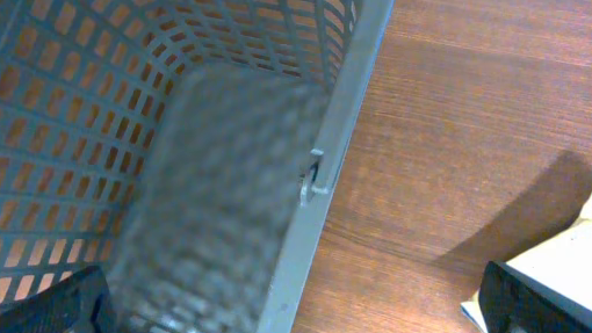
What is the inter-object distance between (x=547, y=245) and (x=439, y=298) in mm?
125

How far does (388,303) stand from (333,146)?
1.013 ft

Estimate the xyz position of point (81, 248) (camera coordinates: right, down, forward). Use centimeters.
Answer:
(-24.9, 9.6, 43.9)

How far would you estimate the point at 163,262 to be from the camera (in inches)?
18.57

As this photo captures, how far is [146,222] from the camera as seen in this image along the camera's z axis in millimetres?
485

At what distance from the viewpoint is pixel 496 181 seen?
1.427 ft

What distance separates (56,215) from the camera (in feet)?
1.318

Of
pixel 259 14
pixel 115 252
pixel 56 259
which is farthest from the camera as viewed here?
pixel 115 252

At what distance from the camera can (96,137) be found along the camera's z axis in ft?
1.322

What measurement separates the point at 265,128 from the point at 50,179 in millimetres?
237

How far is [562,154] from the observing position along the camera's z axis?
0.425 metres

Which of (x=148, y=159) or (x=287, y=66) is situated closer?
(x=287, y=66)

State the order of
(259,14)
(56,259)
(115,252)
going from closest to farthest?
1. (259,14)
2. (56,259)
3. (115,252)

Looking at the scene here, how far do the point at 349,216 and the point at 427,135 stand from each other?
138 mm

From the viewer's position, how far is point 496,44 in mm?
461

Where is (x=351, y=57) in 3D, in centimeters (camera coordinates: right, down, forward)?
(2.9, -5.9, 20.0)

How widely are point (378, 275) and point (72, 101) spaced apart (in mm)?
381

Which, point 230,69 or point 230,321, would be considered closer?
point 230,321

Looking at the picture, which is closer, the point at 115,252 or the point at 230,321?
the point at 230,321

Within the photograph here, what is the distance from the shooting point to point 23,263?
0.371 m

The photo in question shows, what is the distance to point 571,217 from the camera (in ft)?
1.355

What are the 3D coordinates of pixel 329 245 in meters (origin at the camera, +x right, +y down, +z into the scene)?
(0.040, 0.095, 0.462)

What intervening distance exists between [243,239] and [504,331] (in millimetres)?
390
